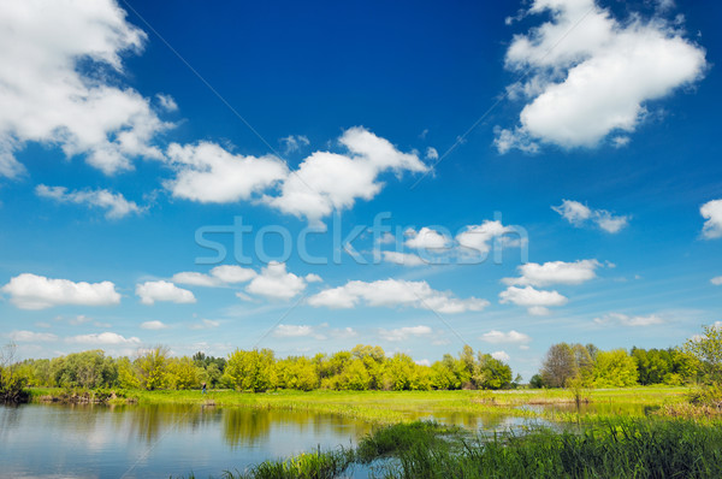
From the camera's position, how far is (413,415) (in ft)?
115

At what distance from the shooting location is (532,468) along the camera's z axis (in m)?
8.16

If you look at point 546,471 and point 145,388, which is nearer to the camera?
point 546,471

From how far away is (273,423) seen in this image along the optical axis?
3162 cm

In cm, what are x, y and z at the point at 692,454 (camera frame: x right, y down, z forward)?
(668, 433, 862)

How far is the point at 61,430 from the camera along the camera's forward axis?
26.3 meters

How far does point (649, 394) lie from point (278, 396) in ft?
177

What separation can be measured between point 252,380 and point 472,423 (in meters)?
42.9

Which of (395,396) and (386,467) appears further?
(395,396)

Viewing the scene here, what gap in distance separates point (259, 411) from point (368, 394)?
28492mm

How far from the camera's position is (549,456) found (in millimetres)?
8711

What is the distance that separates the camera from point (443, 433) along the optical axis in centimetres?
2253

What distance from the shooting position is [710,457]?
27.3 ft

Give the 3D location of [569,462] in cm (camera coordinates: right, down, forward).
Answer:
(440, 470, 902)

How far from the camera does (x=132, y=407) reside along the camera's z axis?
46.9 meters

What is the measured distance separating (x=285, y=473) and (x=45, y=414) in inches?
1357

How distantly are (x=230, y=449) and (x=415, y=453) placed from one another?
517 inches

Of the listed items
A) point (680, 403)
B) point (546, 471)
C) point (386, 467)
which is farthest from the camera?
point (680, 403)

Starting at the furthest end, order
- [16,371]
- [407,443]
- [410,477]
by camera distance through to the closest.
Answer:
[16,371], [407,443], [410,477]

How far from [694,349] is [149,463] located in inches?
1386

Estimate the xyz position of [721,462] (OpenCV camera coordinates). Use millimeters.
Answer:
(6778, 4198, 8047)

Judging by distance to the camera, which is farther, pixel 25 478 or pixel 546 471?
pixel 25 478

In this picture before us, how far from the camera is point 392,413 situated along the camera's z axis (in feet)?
114
